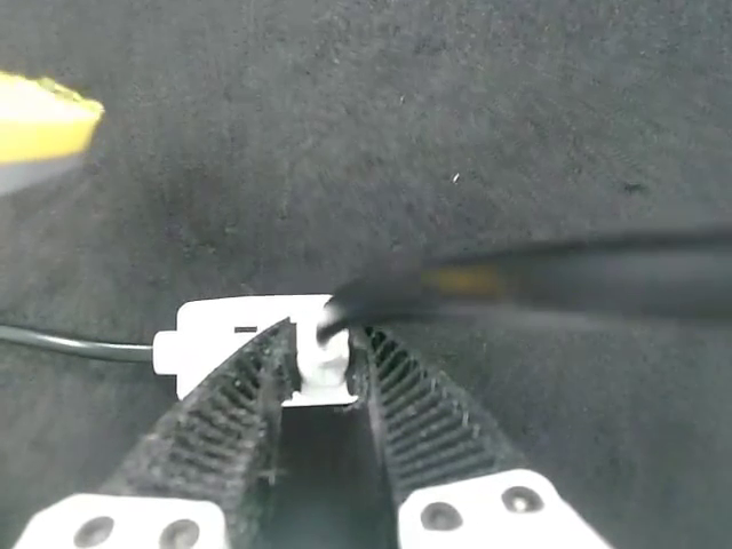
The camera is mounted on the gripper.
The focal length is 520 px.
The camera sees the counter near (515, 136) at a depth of 166 millimeters.
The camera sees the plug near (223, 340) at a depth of 136 millimeters.
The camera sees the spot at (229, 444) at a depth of 88 millimeters.
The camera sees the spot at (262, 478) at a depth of 90 millimeters.
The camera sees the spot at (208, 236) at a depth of 158 millimeters.
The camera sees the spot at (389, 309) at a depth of 76 millimeters.
